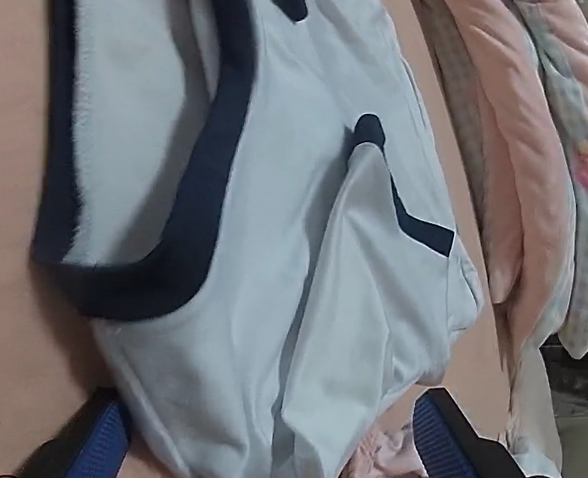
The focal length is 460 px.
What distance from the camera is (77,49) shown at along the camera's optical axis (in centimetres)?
11.3

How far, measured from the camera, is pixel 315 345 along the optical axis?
14.9cm

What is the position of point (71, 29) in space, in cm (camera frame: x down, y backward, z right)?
(-6.1, -11.3, -6.3)

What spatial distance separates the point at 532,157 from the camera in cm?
72.0

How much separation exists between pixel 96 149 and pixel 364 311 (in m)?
0.110

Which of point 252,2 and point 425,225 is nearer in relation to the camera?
point 252,2

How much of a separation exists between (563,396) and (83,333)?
97.77 inches

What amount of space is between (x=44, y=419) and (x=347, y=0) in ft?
1.292

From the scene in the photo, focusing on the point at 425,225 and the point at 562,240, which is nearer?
the point at 425,225

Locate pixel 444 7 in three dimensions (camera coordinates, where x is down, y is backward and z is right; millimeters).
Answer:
(-508, -889, 330)

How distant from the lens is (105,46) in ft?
0.400

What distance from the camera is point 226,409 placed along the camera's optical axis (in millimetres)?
111

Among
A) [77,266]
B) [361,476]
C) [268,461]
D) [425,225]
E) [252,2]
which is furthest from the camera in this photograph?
[425,225]

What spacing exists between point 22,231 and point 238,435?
75mm

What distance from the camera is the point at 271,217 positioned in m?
0.150

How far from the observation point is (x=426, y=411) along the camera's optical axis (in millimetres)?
111

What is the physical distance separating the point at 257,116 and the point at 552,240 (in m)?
0.716

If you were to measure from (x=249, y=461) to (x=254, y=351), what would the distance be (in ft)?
0.105

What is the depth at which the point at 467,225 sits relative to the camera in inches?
26.30

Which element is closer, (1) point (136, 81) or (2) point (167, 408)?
(2) point (167, 408)

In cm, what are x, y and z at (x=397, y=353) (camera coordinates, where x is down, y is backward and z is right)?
(5.1, -20.0, 4.7)

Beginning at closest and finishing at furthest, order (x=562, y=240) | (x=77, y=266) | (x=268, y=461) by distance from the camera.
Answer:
(x=77, y=266) < (x=268, y=461) < (x=562, y=240)

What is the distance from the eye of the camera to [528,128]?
0.723 metres
